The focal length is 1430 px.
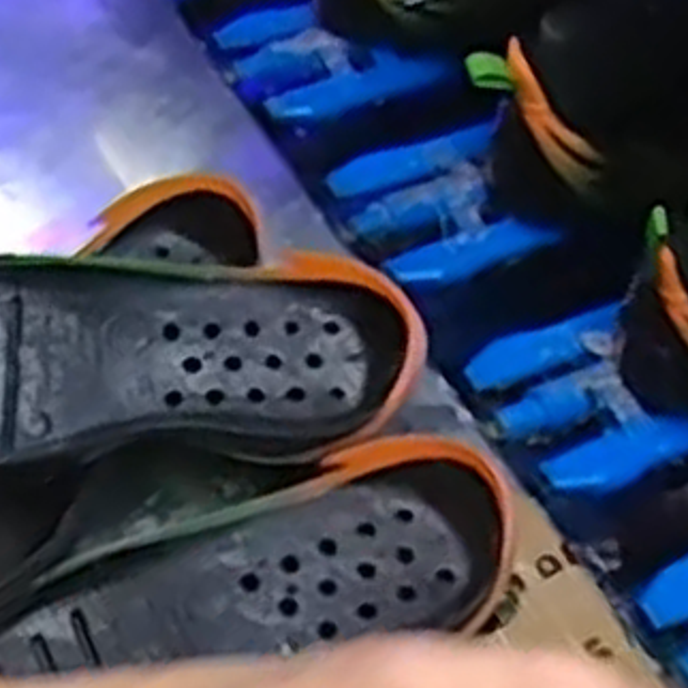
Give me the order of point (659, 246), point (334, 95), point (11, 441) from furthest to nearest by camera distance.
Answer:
point (334, 95) → point (659, 246) → point (11, 441)

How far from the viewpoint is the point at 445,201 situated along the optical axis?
78.1 centimetres

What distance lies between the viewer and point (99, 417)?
0.583 metres

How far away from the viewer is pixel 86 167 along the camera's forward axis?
2.461ft

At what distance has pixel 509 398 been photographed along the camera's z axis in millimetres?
706

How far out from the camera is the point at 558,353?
73.0 centimetres

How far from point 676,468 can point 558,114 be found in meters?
0.184

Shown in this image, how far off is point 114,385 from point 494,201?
0.286 metres

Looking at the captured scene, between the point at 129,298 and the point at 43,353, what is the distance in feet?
0.144

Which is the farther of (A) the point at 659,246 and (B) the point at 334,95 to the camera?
(B) the point at 334,95

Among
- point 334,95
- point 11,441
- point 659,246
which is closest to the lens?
point 11,441

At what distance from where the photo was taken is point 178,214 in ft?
2.187

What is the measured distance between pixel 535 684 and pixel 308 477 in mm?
284

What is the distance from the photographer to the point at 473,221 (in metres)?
0.782

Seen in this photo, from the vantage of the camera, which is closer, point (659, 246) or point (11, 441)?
point (11, 441)

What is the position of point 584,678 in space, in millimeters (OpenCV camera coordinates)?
(49, 68, 301)

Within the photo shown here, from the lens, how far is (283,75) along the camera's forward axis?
2.803ft

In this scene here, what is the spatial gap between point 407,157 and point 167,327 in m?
0.256

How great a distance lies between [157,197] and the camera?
654 mm

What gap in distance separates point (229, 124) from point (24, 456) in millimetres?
270

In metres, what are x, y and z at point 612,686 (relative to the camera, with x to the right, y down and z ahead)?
(0.054, 0.070, 0.302)

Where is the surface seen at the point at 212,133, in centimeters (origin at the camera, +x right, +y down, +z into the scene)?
(-7.1, -11.4, 76.6)

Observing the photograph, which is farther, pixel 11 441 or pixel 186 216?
pixel 186 216
